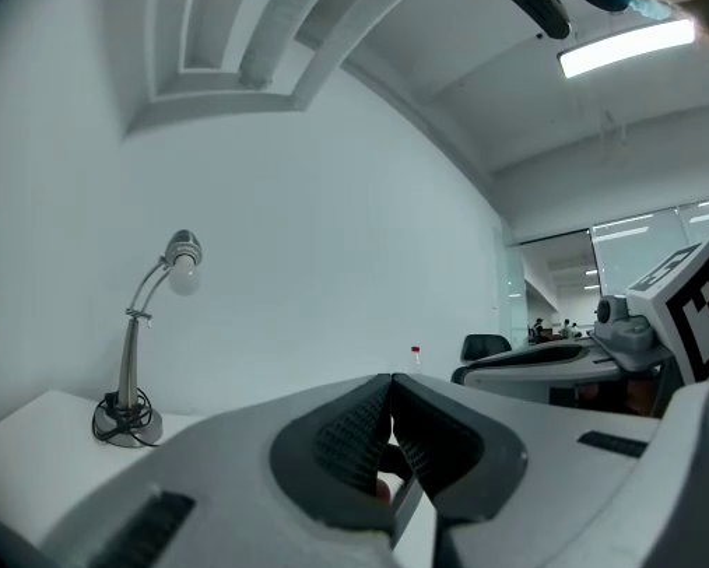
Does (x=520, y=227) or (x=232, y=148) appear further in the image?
(x=520, y=227)

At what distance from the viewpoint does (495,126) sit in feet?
5.61

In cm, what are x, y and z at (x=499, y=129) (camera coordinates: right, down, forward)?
(162.3, -180.6, 171.9)

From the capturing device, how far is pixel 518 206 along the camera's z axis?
2.10 m

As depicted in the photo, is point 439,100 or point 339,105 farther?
point 439,100

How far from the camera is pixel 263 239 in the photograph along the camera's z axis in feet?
2.07

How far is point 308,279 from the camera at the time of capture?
699mm

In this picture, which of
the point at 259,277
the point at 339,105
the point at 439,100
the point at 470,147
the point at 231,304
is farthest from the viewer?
the point at 470,147

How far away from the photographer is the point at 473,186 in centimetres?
159.8

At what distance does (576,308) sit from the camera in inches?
168.82

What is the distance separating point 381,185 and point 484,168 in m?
2.20

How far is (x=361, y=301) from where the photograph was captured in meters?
0.81

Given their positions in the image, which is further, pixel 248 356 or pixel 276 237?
pixel 276 237

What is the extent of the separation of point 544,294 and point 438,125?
467.8cm

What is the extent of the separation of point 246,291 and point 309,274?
203 mm

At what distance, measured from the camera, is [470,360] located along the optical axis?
1.18 m

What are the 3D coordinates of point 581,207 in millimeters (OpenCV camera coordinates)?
(2581, -871, 1509)

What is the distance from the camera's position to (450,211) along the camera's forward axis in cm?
128.1

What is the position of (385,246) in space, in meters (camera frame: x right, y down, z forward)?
(0.132, -0.162, 0.904)

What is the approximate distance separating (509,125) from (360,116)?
6.864 ft

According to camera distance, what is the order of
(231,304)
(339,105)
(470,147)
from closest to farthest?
1. (231,304)
2. (339,105)
3. (470,147)

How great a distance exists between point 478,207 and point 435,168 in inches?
26.22

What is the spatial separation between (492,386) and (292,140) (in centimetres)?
90.6
